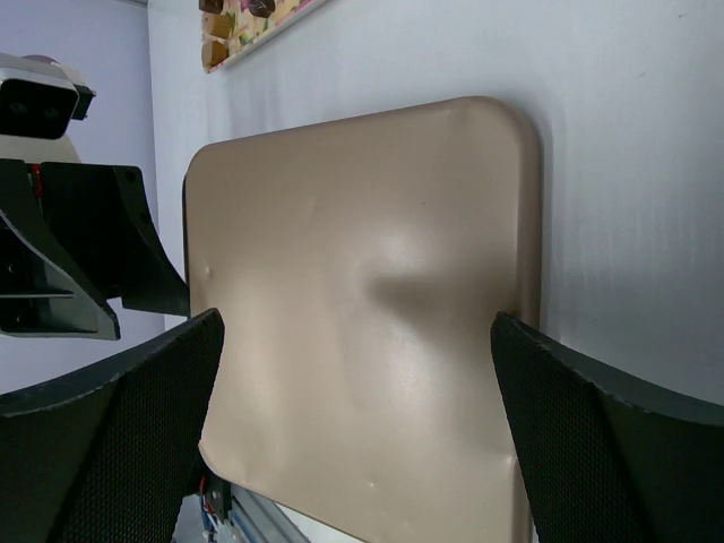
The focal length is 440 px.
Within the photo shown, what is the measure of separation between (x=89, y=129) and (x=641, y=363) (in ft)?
2.979

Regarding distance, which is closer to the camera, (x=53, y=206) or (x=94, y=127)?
(x=53, y=206)

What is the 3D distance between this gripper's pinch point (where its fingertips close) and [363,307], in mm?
29

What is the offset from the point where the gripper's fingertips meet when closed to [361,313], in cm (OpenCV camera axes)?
(0.2, -0.1, 3.0)

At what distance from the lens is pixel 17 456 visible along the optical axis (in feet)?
0.204

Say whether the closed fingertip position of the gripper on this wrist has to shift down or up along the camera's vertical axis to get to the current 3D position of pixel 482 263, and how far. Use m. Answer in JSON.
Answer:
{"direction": "up", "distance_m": 0.021}

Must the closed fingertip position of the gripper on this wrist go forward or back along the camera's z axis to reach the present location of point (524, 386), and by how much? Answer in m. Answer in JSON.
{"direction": "back", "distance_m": 0.028}

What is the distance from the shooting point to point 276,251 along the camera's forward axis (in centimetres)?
20.4

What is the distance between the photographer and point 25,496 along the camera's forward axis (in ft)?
0.213

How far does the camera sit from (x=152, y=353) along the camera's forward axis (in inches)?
4.11

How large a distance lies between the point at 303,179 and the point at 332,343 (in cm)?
7.1

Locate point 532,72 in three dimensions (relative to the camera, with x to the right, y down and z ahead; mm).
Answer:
(57, -67, 150)

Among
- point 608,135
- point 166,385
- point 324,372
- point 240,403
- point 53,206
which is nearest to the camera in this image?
point 166,385

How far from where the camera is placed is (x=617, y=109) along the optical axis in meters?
0.127

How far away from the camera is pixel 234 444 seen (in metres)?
0.233

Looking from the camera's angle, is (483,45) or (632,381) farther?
(483,45)

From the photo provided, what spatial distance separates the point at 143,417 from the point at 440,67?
16.9 cm

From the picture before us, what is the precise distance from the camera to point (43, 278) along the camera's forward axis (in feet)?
0.807

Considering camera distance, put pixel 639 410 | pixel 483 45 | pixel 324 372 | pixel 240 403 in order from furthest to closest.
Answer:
pixel 240 403 → pixel 324 372 → pixel 483 45 → pixel 639 410

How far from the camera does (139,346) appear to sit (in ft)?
0.363

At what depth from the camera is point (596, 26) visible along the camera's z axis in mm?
131

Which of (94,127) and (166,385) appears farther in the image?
(94,127)

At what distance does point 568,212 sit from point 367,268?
75mm

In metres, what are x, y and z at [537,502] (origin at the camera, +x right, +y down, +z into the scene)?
(0.044, 0.059, 0.111)

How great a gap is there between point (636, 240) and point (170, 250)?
28.11 inches

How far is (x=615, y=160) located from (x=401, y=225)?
0.072m

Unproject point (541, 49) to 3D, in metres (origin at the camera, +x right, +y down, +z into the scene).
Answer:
(0.059, -0.074, 0.146)
